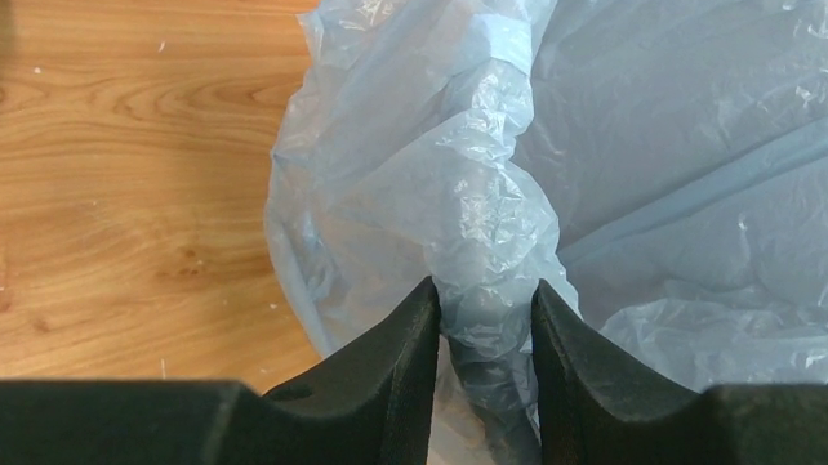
- What is the separation between the fingertips and the bag located at [489, 287] (cm)? Number only.
= 2.6
